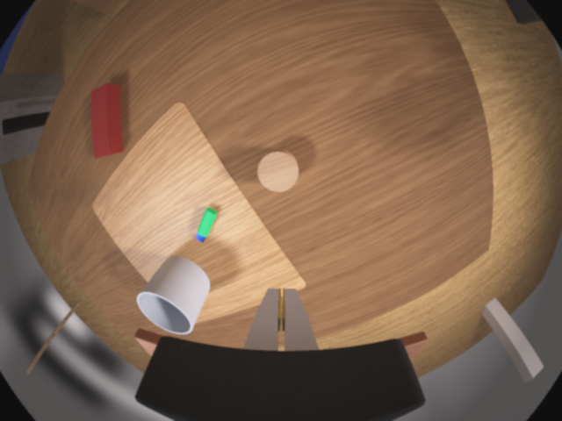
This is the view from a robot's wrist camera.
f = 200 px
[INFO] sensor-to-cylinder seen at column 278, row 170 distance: 19 centimetres
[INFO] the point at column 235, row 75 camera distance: 18 centimetres
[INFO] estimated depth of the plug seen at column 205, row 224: 23 centimetres
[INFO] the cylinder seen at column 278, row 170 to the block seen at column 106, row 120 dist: 23 centimetres
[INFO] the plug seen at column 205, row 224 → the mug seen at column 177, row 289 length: 9 centimetres
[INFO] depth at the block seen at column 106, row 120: 17 centimetres
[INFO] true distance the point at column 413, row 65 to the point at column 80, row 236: 64 centimetres
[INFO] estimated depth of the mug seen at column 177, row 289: 22 centimetres
